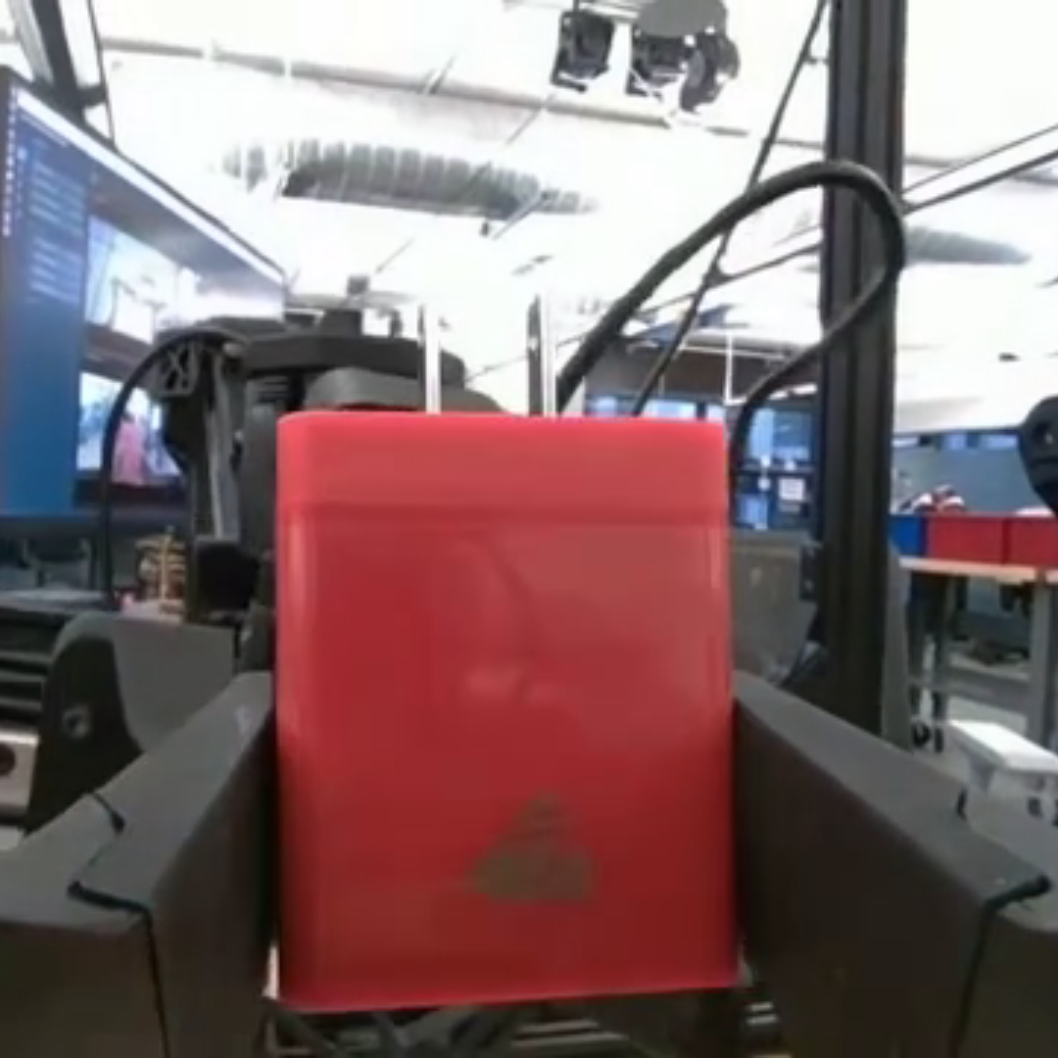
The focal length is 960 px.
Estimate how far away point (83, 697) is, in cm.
16.8
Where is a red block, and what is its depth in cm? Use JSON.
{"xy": [506, 633], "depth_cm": 9.3}
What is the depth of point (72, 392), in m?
0.951
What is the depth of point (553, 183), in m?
4.540
